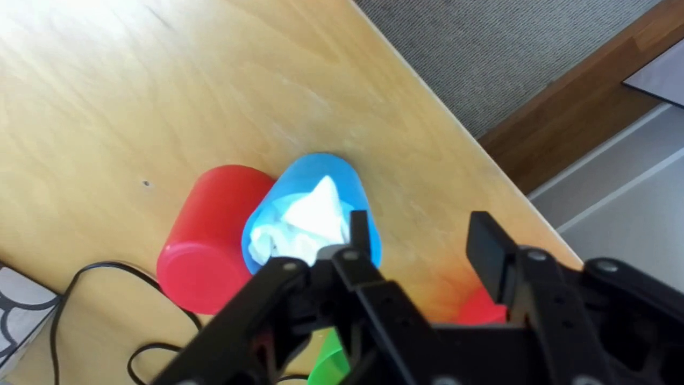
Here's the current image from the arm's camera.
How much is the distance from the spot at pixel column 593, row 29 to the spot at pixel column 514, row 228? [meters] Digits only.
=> 0.914
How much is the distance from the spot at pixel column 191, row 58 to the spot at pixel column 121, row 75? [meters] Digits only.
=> 0.049
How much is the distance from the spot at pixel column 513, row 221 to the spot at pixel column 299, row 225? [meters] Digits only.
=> 0.188
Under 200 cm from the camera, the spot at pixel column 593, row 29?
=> yep
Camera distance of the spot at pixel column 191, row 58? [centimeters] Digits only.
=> 25.3
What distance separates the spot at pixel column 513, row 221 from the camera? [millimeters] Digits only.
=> 302
